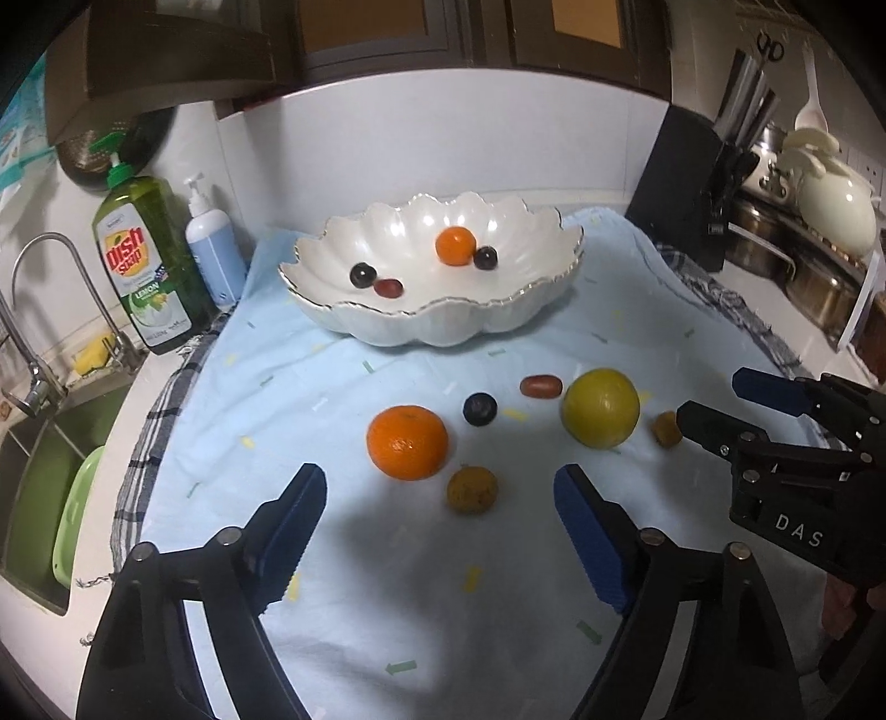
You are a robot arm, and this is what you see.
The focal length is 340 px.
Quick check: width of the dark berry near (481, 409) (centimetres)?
2.2cm
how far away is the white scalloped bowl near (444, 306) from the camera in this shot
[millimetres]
199mm
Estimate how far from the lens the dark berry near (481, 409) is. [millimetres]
216mm
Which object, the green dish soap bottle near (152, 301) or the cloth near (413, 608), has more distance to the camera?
the green dish soap bottle
